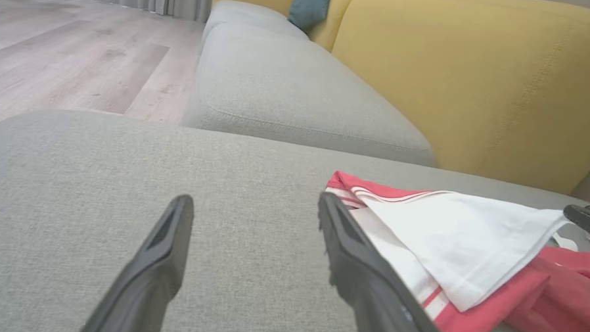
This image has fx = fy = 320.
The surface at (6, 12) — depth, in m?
Looks like 1.909 metres.
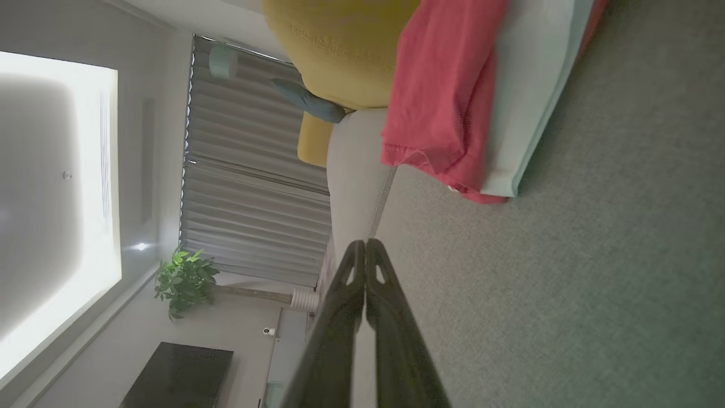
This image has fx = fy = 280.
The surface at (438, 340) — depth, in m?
Looks like 0.217 metres.
